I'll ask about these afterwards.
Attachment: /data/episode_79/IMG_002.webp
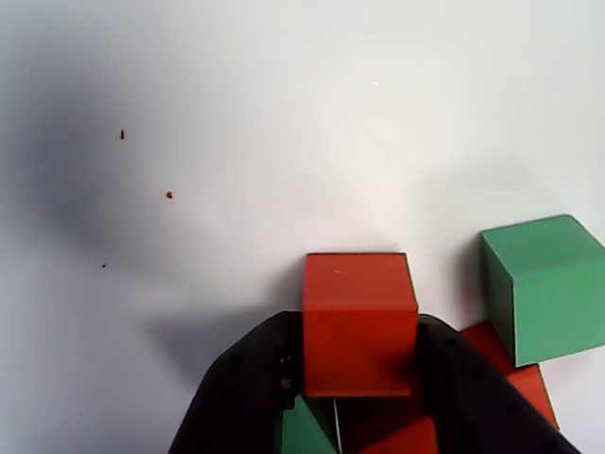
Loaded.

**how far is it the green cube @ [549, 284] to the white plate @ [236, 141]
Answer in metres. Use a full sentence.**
The estimated distance from the white plate @ [236, 141] to the green cube @ [549, 284] is 0.066m.

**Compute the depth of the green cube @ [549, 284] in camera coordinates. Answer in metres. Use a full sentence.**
The green cube @ [549, 284] is at a depth of 0.091m.

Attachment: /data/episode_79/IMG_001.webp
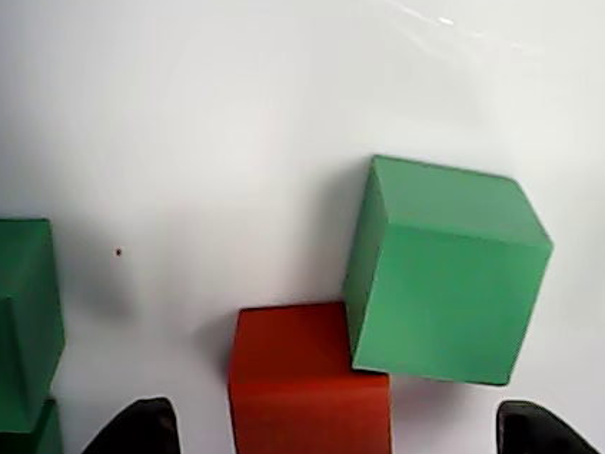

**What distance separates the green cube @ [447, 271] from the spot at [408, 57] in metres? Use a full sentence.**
The real-world distance between the green cube @ [447, 271] and the spot at [408, 57] is approximately 0.030m.

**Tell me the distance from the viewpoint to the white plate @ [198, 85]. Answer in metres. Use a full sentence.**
Seen from the camera, the white plate @ [198, 85] lies at a depth of 0.107m.

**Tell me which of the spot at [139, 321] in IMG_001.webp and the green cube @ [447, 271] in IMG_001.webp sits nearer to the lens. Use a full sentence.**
Comparing the spot at [139, 321] in IMG_001.webp with the green cube @ [447, 271] in IMG_001.webp, the nearer to the camera is the green cube @ [447, 271] in IMG_001.webp.

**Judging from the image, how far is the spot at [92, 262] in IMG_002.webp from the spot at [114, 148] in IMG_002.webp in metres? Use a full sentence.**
As the crow flies, the spot at [92, 262] in IMG_002.webp to the spot at [114, 148] in IMG_002.webp is 0.029m.

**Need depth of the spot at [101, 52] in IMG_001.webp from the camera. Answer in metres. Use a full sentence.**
The estimated depth of the spot at [101, 52] in IMG_001.webp from the camera is 0.105m.

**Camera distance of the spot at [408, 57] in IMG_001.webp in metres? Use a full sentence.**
The range from the camera to the spot at [408, 57] in IMG_001.webp is 0.103m.

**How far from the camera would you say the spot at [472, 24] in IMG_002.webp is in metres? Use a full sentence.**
The spot at [472, 24] in IMG_002.webp is at a depth of 0.092m.

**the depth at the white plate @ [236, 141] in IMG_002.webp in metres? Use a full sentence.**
The white plate @ [236, 141] in IMG_002.webp sits 0.100m from the camera.

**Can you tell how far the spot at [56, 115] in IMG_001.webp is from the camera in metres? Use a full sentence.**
The z-distance from the camera to the spot at [56, 115] in IMG_001.webp is 0.109m.

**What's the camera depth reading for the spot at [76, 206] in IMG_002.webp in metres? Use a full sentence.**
The spot at [76, 206] in IMG_002.webp lies at roughly 0.103m from the camera.

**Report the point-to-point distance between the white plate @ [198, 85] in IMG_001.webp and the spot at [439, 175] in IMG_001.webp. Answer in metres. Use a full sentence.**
The distance of the white plate @ [198, 85] in IMG_001.webp from the spot at [439, 175] in IMG_001.webp is about 0.036m.

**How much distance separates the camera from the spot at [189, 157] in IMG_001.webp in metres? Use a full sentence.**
The spot at [189, 157] in IMG_001.webp has a depth from the camera of 0.111m.

